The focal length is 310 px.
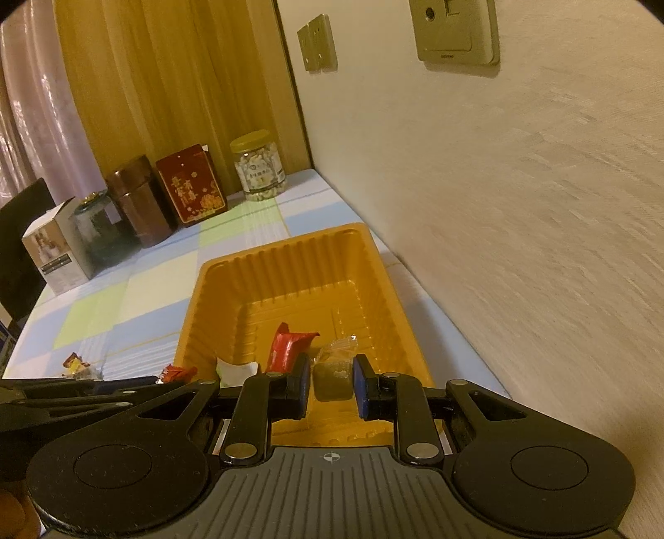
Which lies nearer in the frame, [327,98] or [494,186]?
[494,186]

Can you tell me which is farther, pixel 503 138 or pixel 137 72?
pixel 137 72

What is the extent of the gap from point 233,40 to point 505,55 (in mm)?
644

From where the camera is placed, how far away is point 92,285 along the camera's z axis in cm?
56.6

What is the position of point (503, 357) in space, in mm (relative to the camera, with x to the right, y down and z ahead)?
(153, 62, 240)

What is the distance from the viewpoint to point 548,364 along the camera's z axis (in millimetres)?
182

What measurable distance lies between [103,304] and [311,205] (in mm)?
464

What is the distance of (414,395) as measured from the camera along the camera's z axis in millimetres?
82

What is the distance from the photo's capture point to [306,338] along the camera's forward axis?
0.296 meters

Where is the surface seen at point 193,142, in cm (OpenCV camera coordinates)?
(-32.0, -33.7, 62.1)

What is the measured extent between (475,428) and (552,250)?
0.148m

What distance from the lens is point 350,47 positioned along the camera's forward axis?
296 millimetres

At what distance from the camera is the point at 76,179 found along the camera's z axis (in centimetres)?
55.0

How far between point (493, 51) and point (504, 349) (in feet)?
0.759

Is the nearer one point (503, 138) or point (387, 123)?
point (503, 138)

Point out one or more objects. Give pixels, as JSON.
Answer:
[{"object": "clear-wrapped sweet", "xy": [332, 373]}]

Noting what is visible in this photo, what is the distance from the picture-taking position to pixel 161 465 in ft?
0.155

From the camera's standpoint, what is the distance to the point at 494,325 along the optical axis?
0.243 metres
